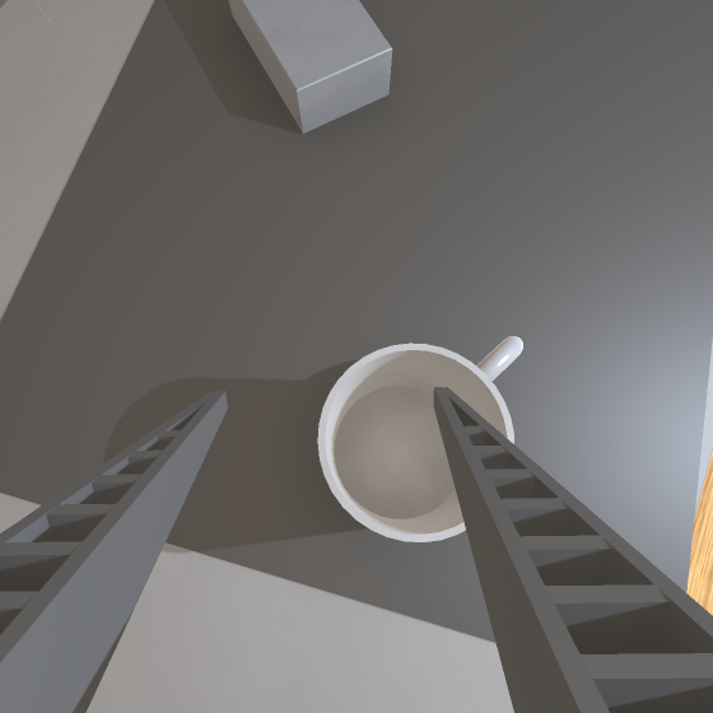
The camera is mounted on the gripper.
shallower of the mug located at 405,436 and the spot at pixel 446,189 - The mug located at 405,436
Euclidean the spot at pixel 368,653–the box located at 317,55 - 351 millimeters
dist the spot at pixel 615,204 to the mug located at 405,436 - 209 millimeters
